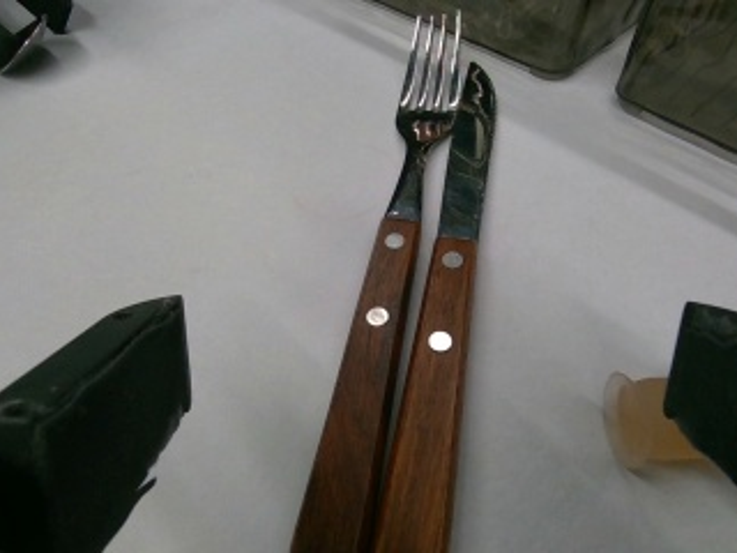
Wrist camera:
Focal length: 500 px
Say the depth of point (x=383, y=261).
14.6 cm
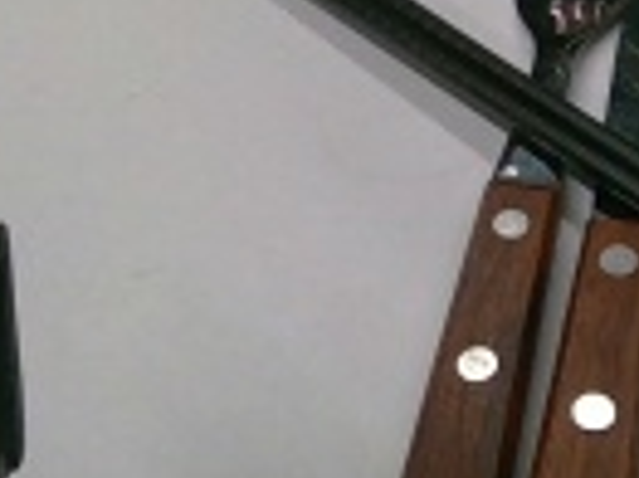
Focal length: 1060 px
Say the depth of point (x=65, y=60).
23.3 cm
